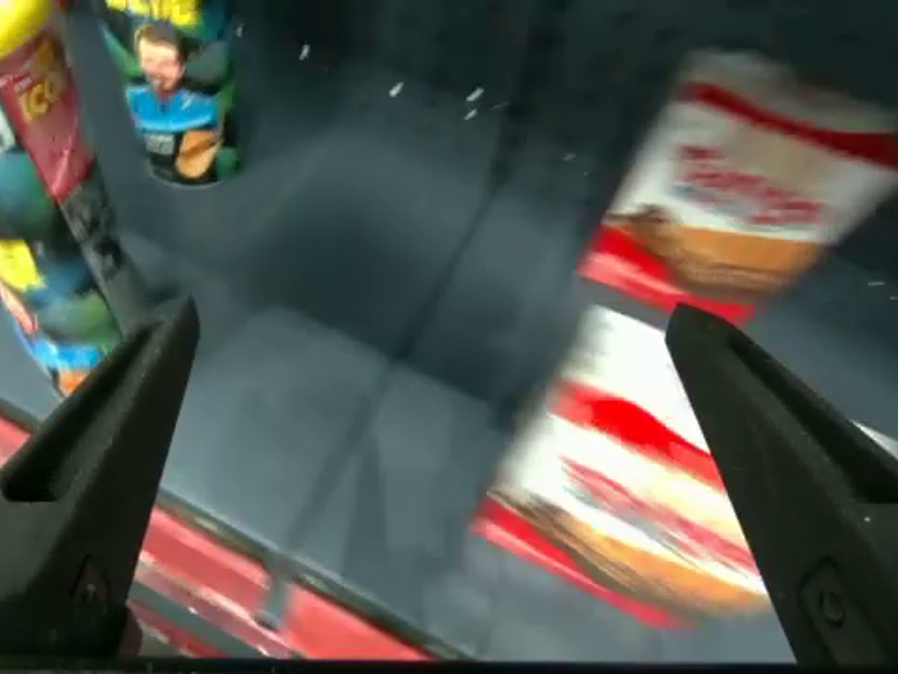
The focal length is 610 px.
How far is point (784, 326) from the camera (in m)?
0.416
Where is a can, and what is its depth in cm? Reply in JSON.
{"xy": [165, 34], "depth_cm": 31.9}
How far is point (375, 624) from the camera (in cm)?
28.5
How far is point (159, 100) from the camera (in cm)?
35.2
